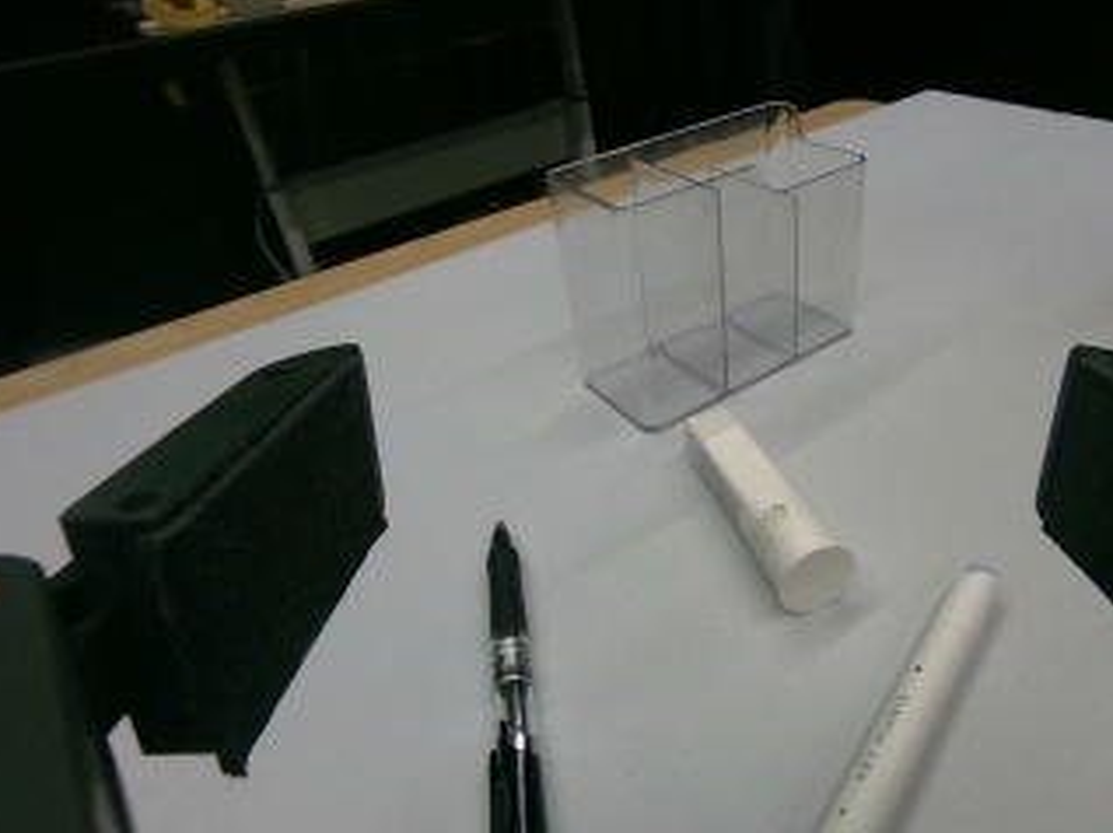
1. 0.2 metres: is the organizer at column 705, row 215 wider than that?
No.
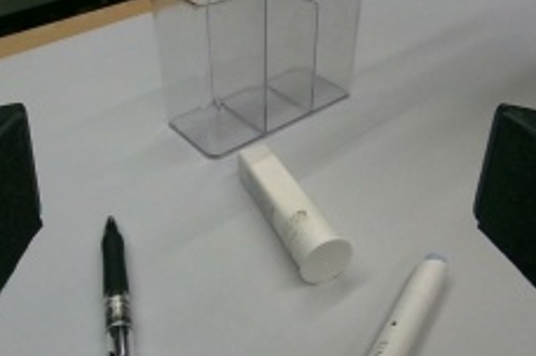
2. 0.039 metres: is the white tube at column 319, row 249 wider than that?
No.
